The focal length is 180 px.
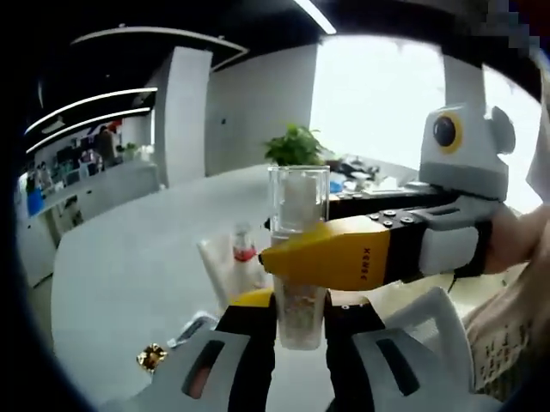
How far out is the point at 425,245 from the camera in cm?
6.0

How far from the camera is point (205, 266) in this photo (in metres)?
0.224

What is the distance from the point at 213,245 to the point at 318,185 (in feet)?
0.648

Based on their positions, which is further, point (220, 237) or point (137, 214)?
point (137, 214)

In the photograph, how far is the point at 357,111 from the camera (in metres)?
1.891

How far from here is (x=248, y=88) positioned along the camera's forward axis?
2.405 m

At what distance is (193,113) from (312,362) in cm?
298.3

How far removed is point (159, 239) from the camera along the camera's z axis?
1.562 ft

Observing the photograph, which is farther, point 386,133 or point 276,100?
point 276,100

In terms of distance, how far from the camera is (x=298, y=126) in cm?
99.9

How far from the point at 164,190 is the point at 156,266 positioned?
28.42 inches

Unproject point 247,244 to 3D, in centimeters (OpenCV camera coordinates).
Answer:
(-7.2, 5.3, 28.1)

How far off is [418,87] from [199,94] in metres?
2.957

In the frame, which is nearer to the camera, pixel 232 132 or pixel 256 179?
pixel 256 179

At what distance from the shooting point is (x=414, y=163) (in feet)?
5.750

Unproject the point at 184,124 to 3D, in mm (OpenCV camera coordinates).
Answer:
(-1584, -1259, 2096)

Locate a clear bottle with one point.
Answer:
(301, 323)

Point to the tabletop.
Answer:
(129, 265)

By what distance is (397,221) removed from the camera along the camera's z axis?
0.065 metres
